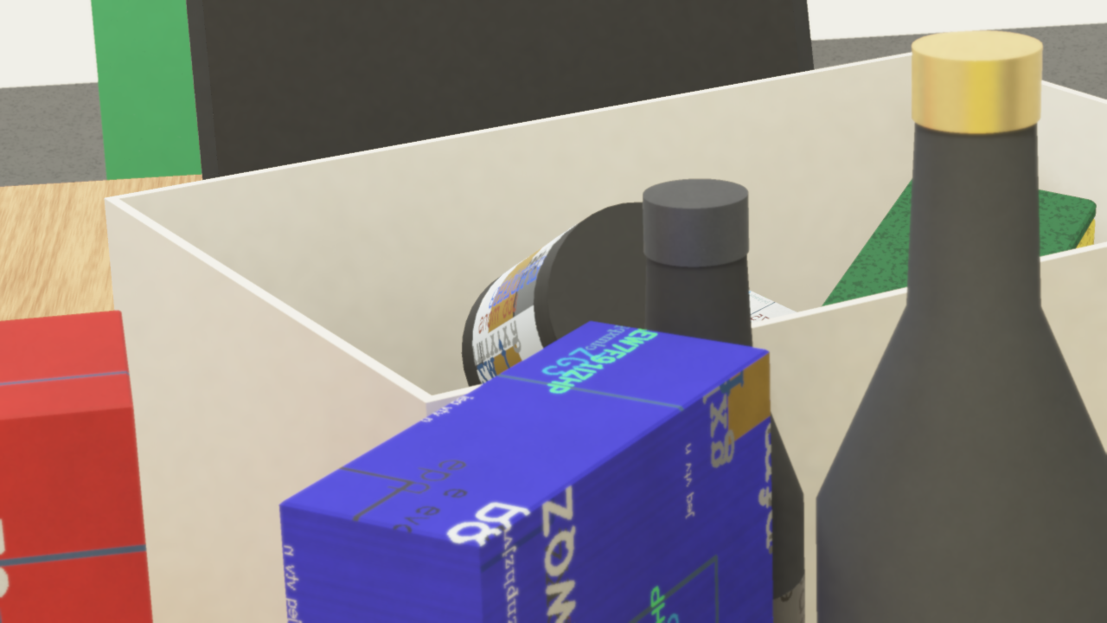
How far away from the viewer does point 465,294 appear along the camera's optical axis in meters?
1.108

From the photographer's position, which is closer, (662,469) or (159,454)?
(662,469)

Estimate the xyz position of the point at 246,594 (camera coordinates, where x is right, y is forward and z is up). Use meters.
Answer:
(-0.108, 0.972, -0.099)

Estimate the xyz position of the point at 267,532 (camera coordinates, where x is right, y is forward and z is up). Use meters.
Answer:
(-0.097, 0.942, -0.075)

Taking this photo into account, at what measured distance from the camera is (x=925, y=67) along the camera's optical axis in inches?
25.15

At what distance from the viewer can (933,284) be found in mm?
652

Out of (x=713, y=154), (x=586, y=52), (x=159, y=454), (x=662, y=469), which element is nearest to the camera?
(x=662, y=469)

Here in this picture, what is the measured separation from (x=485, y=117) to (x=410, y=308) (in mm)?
488

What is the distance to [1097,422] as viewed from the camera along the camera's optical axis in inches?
37.17

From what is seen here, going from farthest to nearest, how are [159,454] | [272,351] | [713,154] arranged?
[713,154] → [159,454] → [272,351]

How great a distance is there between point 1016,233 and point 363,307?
47.6cm

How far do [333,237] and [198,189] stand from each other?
0.200 feet

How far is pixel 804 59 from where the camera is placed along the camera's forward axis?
5.259 feet

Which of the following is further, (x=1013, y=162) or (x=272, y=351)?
(x=272, y=351)

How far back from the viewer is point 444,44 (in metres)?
1.571

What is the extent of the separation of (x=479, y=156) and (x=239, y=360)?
19.4 cm

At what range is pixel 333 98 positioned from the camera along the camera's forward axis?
156.0 cm

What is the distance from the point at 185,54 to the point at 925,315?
9.415 ft

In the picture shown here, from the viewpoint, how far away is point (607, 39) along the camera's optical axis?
1.586 metres

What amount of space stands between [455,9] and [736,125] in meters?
0.451

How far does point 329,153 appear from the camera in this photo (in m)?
1.559

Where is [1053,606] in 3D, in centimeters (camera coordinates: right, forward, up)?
(11.8, 65.3, -6.9)
